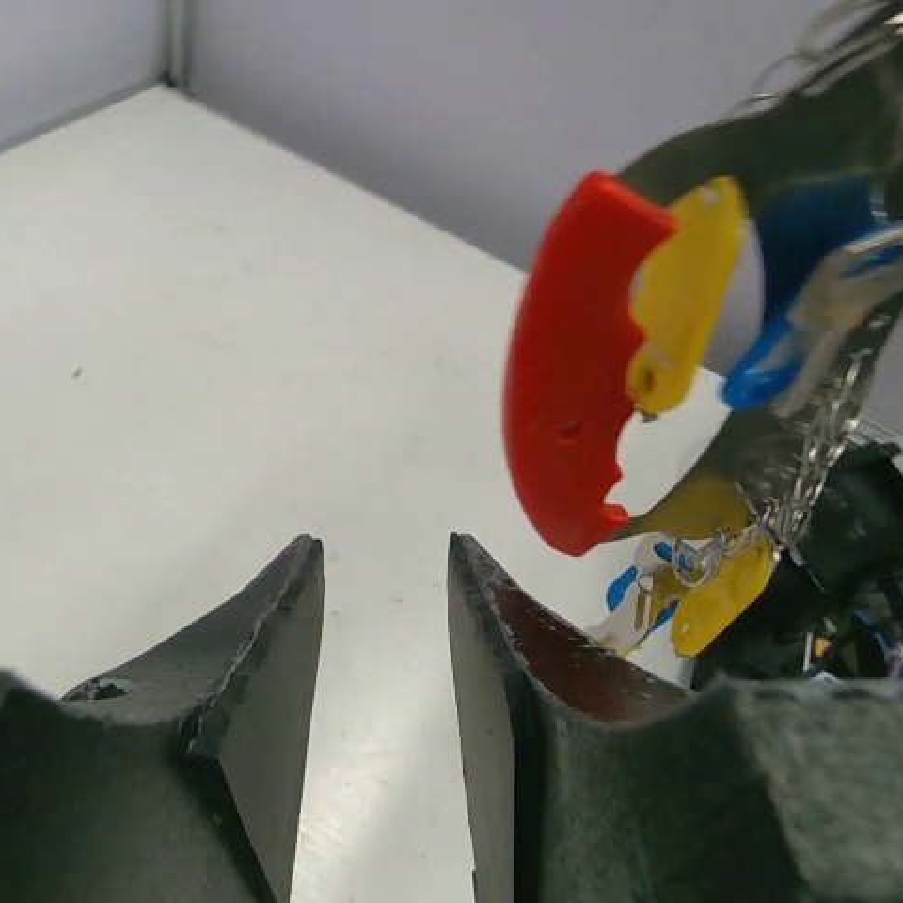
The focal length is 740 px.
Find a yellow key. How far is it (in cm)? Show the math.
Pixel: (685, 273)
Endpoints: (639, 407), (722, 177)
Apparent size = sqrt((722 - 639)**2 + (407 - 177)**2) = 245 px
Actual size ~ 4.7 cm
Depth = focal length * actual size / apparent size = 740 * 4.7 / 245 = 14.2 cm
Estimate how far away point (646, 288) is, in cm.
14.0
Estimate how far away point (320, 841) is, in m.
0.375
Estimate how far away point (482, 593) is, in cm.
10.8
